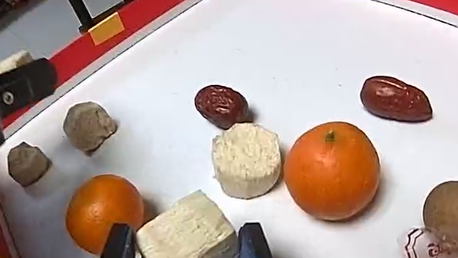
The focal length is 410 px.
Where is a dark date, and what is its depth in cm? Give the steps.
Pixel: (222, 105)
Endpoints: (213, 123), (232, 89)
Size in pixels = sqrt((232 - 213)^2 + (123 - 89)^2) = 39 px
Physical size ≈ 1.8 cm
Depth = focal length * physical size / size in pixels = 410 * 1.8 / 39 = 18.9 cm
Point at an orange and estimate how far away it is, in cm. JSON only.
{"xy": [332, 165], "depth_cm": 12.3}
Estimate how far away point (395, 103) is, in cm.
15.3
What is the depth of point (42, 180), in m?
0.217
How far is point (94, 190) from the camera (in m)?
0.153
